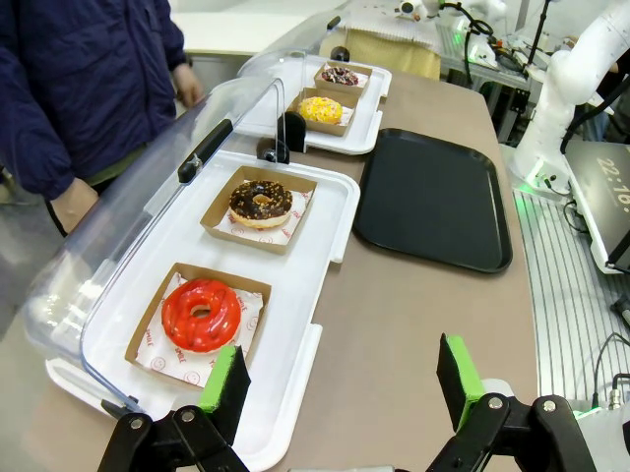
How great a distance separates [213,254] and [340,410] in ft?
0.875

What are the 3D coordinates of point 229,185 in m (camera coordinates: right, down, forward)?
(-0.143, -0.108, 0.532)

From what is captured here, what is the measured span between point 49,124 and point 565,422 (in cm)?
71.1

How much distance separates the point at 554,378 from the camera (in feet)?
1.655

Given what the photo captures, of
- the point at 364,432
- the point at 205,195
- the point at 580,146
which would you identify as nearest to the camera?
the point at 364,432

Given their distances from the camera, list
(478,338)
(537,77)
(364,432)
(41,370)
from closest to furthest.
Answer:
1. (364,432)
2. (478,338)
3. (41,370)
4. (537,77)

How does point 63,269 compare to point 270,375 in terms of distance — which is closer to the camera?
point 63,269

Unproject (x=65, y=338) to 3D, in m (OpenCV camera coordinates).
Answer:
(-0.188, 0.062, 0.208)

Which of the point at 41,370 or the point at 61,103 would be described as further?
the point at 41,370

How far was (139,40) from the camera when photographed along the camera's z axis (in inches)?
20.90

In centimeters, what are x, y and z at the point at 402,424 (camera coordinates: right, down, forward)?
(8.7, 18.4, 34.9)

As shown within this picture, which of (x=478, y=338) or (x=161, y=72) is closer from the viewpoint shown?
(x=478, y=338)

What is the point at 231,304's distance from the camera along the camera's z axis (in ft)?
1.275

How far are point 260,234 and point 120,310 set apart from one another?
0.220 meters

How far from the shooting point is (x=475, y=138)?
29.92 inches

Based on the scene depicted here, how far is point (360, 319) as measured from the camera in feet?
1.423

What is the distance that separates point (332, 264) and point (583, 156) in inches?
36.52

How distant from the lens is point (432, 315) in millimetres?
445

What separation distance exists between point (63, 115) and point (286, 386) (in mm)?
586

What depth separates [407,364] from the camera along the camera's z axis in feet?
1.303

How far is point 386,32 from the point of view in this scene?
1.456 metres

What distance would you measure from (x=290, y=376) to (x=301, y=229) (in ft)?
0.743

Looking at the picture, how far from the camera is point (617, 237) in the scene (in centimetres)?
60.5
